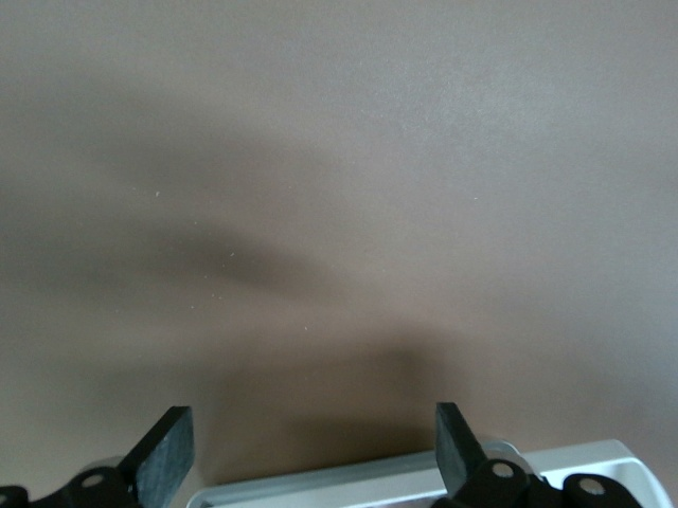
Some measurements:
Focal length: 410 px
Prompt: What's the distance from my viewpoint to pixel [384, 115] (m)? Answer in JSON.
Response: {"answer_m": 0.257}

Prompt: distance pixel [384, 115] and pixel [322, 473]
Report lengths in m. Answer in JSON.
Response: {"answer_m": 0.283}

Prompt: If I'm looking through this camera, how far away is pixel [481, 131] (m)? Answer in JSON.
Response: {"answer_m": 0.264}

